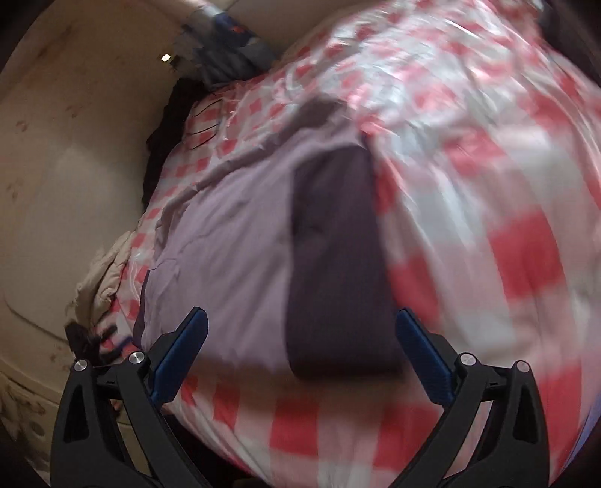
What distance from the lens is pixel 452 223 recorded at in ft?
0.50

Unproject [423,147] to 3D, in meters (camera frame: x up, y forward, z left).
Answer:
(0.099, 0.196, -0.125)

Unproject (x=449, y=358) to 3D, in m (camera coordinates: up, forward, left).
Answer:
(-0.044, 0.068, -0.058)

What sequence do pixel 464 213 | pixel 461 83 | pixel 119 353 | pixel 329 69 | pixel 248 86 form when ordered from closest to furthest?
1. pixel 464 213
2. pixel 461 83
3. pixel 119 353
4. pixel 329 69
5. pixel 248 86

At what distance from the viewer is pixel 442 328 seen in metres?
0.13

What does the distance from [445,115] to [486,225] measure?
141 mm

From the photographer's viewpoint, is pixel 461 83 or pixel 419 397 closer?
pixel 419 397

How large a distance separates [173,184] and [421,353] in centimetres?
91.6

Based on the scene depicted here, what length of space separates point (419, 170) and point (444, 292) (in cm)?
11.8

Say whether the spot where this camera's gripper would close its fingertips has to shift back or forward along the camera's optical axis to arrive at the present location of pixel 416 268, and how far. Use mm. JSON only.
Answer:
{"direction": "forward", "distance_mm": 33}

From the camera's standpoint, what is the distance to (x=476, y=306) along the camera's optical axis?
0.12 m

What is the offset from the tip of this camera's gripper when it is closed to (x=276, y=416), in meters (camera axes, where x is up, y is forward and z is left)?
(-0.124, 0.044, 0.023)

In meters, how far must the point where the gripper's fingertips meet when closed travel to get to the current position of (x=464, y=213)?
0.14

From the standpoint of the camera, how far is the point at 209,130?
0.77 meters

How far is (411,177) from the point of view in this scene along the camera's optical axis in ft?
0.64

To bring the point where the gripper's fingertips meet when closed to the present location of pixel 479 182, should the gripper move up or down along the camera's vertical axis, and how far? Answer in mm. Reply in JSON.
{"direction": "up", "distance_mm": 88}

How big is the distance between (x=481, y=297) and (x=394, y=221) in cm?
10.2

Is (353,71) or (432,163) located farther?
(353,71)

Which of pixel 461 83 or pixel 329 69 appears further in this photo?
pixel 329 69

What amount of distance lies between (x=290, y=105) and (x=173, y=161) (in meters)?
0.57

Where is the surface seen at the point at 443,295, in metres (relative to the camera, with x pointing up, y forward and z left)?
(-0.035, 0.137, -0.101)

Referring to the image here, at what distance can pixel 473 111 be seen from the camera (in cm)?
16.2

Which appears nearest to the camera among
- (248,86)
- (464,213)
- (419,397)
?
(419,397)

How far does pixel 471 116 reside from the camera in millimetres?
162

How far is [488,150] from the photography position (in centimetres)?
14.3

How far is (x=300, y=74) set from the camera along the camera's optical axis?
53.9 cm

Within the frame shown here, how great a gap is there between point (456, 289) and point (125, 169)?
49.51 inches
